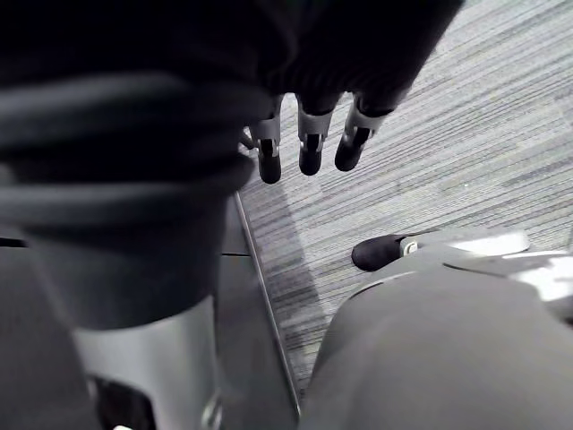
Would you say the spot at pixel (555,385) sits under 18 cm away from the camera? Yes
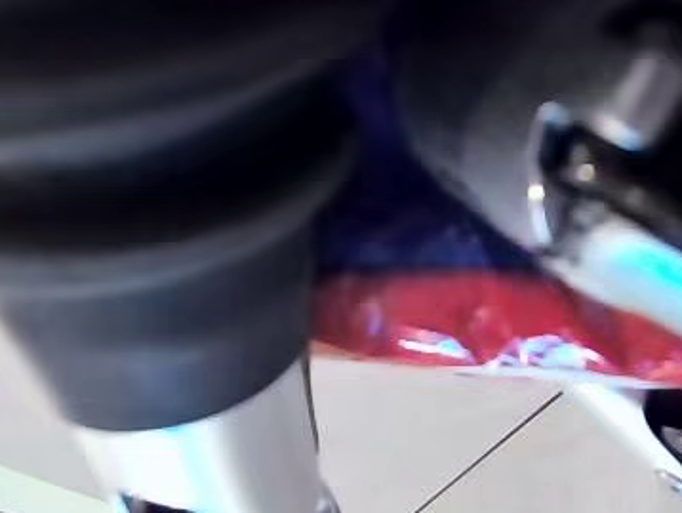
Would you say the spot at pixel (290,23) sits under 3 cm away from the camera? No
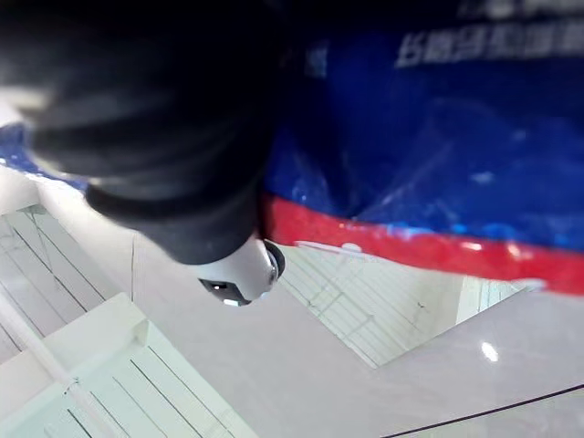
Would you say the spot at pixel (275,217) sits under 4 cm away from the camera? No
